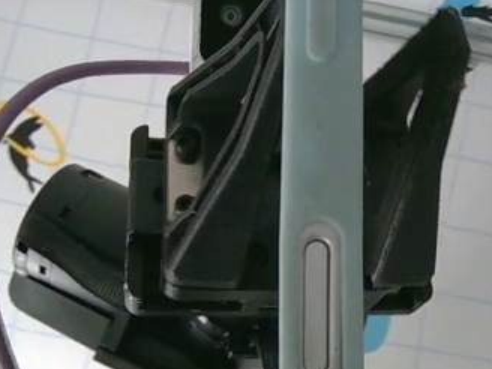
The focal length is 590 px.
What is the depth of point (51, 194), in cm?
25.0
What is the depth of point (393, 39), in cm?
75.8
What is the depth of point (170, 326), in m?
0.27
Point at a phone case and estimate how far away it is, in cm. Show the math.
Location: (320, 101)
Edge pixels: (279, 234), (361, 236)
Size in pixels = √((361 − 279)² + (236 − 234)²) = 82 px
True size ≈ 1.1 cm
Distance = focal length × true size ÷ size in pixels = 590 × 1.1 ÷ 82 = 7.9 cm
